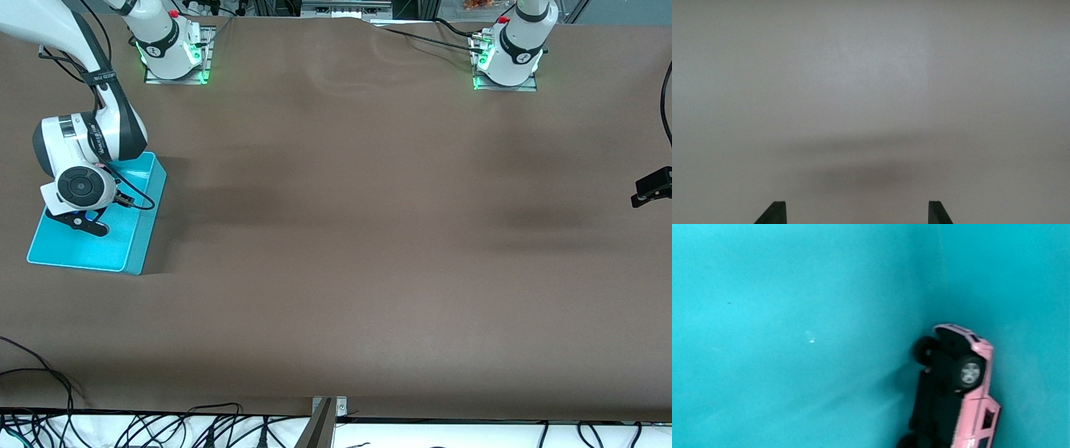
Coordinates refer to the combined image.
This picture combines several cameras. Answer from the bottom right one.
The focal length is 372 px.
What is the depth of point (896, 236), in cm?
24.2
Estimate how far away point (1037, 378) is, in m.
0.23
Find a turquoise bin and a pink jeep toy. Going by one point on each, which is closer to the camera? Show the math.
Turquoise bin: pixel (762, 312), depth: about 21.0 cm
Pink jeep toy: pixel (970, 426), depth: about 25.1 cm
Compare the depths: 21.0 < 25.1
Closer to the camera: turquoise bin
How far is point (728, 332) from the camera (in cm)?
20.4
